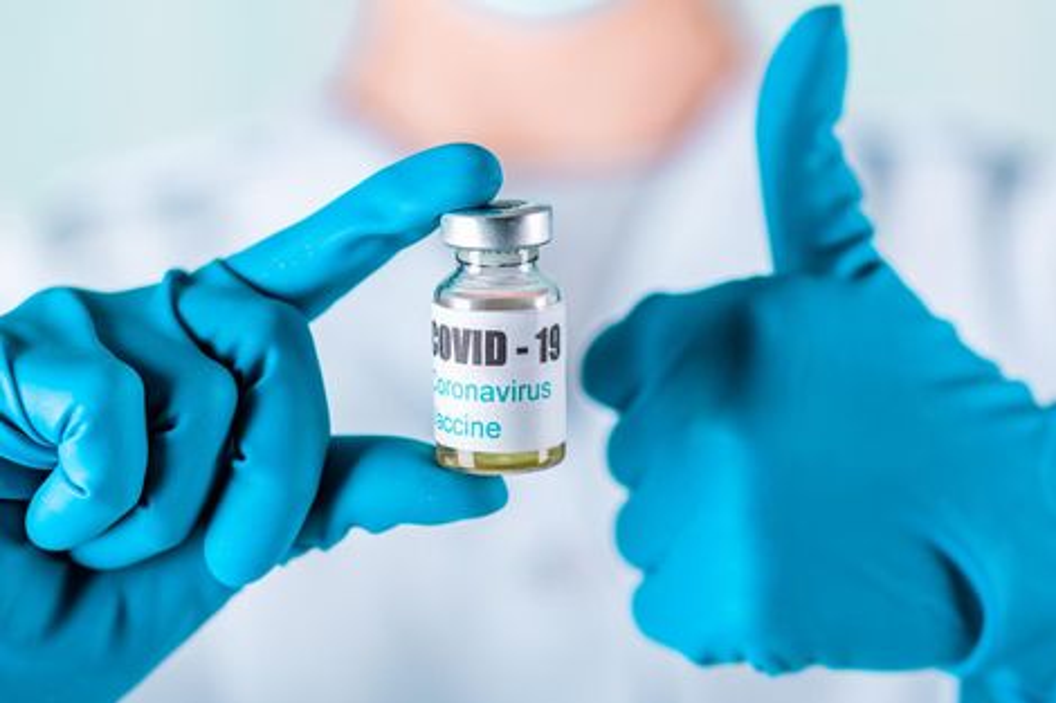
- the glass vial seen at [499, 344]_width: 24 mm
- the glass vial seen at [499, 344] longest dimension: 50 mm
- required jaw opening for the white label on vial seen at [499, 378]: 24 mm
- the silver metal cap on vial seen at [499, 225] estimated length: 20 mm
